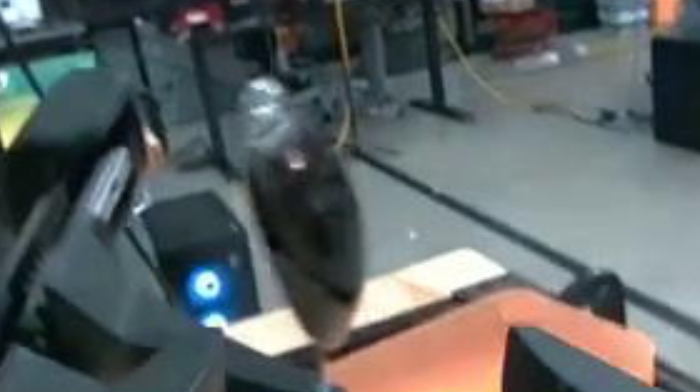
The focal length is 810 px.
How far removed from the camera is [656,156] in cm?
355.7

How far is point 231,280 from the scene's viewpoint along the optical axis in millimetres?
2005

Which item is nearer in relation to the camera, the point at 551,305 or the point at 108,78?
the point at 108,78

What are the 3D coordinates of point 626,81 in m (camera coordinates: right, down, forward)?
(1.536, -0.640, 4.660)

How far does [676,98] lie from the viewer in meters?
3.505

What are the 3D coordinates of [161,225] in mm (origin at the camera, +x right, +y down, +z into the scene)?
(-492, 78, 2085)

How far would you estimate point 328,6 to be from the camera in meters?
3.963

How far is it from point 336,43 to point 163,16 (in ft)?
2.991

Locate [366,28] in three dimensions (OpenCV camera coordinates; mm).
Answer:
(77, -877, 4323)

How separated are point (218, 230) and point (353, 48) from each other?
2617 mm

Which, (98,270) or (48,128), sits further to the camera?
(48,128)

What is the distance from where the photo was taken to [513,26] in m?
5.475

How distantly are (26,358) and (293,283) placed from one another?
6.1cm

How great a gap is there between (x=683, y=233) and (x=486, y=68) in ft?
9.092

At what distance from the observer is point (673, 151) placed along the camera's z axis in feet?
11.753

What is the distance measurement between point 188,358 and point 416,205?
3311 millimetres

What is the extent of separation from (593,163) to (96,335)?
11.819ft

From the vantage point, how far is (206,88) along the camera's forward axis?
13.290 ft

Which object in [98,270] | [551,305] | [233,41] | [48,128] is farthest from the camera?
[233,41]

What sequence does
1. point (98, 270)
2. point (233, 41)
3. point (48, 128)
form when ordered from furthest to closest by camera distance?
point (233, 41) > point (48, 128) > point (98, 270)

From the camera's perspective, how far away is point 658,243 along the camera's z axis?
2760 mm

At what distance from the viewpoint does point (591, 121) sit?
13.708ft
